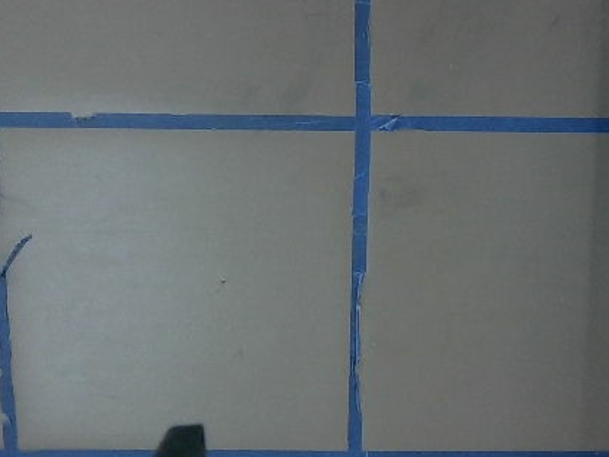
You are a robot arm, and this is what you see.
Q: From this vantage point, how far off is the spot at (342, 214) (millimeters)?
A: 457
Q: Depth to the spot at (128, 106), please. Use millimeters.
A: 449
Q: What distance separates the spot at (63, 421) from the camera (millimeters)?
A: 504
